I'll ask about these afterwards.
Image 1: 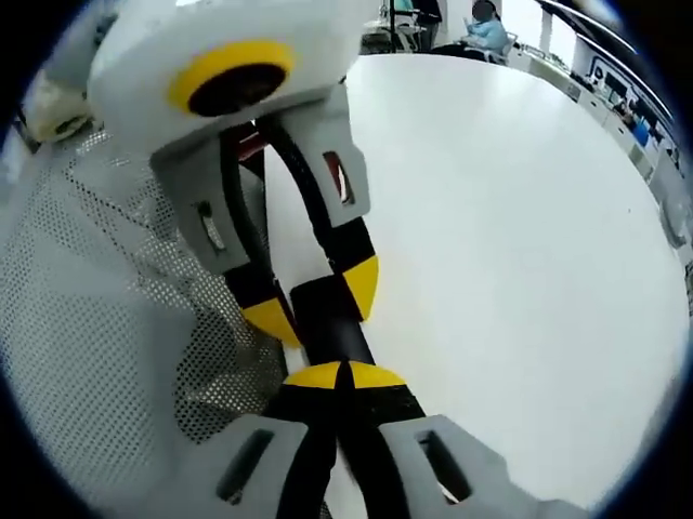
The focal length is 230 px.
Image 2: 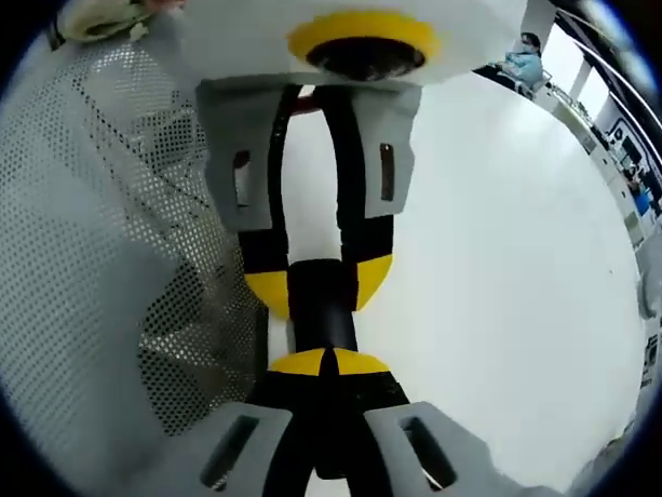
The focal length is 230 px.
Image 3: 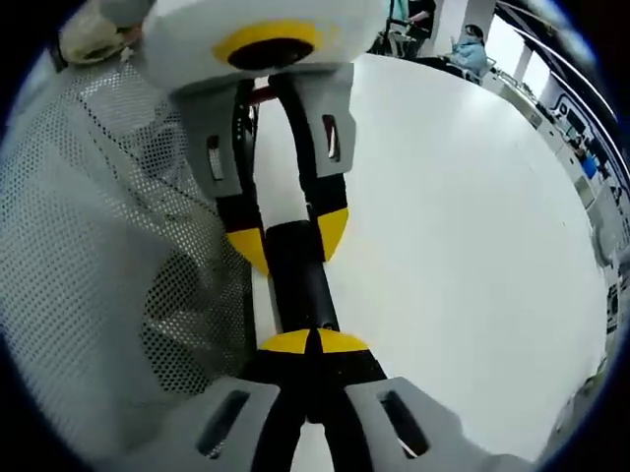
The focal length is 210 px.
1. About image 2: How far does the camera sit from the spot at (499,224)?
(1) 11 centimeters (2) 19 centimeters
2
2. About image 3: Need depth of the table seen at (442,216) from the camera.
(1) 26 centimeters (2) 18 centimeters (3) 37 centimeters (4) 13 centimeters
2
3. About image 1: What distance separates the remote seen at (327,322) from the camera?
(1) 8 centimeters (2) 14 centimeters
2
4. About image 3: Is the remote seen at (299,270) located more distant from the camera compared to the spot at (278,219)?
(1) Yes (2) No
2
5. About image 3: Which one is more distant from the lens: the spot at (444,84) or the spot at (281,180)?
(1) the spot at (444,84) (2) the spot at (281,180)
1
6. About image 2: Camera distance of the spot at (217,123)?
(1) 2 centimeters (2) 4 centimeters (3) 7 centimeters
3
